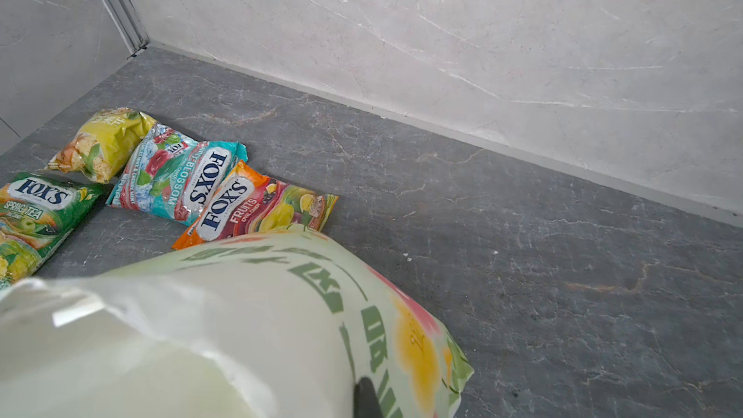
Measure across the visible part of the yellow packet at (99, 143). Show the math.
Real span: about 8.2 cm
Opposite edges: (80, 127), (123, 165)
Span in pixels = sqrt((123 - 80)^2 + (165 - 127)^2) = 57 px
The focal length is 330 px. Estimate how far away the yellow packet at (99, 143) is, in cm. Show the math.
Depth = focal length * real span / span in pixels = 330 * 8.2 / 57 = 47.5 cm
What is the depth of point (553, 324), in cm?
34.8
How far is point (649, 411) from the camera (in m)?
0.30
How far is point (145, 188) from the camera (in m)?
0.42
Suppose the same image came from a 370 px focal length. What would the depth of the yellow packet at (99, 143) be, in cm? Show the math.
Depth = focal length * real span / span in pixels = 370 * 8.2 / 57 = 53.2 cm
